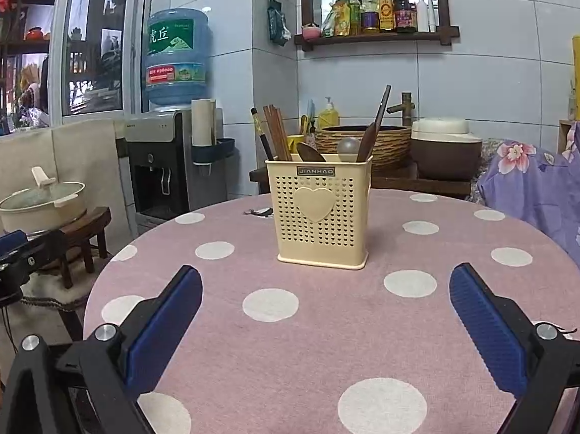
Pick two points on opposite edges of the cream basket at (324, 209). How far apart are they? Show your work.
True size ≈ 13.3 cm
Edge pixels: (273, 208), (367, 212)
Size in pixels = √((367 - 273)² + (212 - 208)²) = 94 px
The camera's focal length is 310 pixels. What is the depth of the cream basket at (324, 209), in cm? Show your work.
Distance = focal length × true size / size in pixels = 310 × 13.3 / 94 = 43.9 cm
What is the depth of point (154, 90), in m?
1.031
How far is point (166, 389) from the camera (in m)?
0.201
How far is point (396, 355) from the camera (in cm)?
25.6
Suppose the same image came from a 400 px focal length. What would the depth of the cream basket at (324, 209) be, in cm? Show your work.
Distance = focal length × true size / size in pixels = 400 × 13.3 / 94 = 56.6 cm
